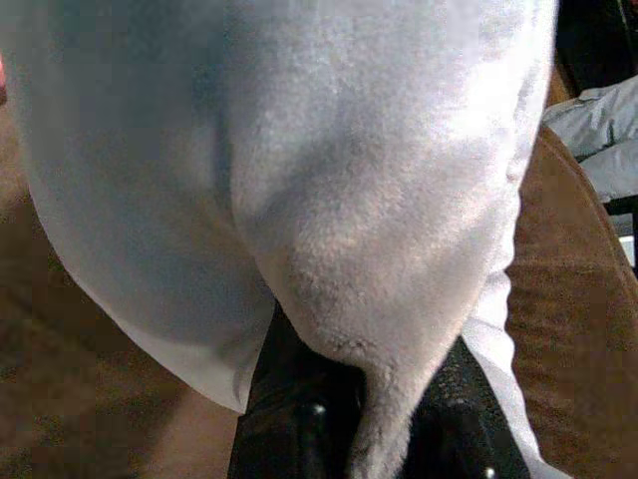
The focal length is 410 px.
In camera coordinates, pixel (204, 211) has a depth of 70 millimeters.
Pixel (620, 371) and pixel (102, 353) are 570 millimeters apart.
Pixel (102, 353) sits 359 millimeters from the camera.
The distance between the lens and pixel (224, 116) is 57 millimeters.
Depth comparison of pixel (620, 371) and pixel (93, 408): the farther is pixel (620, 371).
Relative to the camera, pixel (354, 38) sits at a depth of 53 millimeters.
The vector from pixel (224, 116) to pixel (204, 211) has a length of 19 millimeters.
